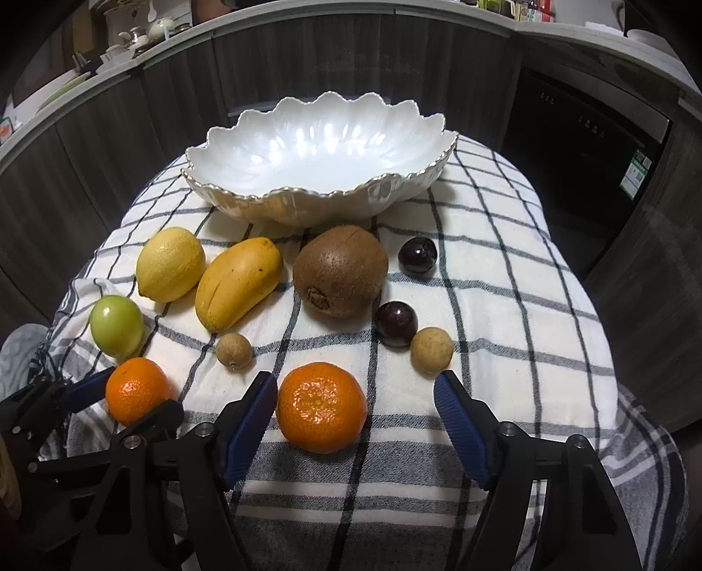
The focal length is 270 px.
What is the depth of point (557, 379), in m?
0.148
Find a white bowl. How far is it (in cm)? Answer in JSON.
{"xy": [332, 157], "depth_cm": 30.6}
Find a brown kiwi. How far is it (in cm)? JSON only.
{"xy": [340, 272], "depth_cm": 15.0}
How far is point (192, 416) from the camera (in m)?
0.137
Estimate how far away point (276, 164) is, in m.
0.302
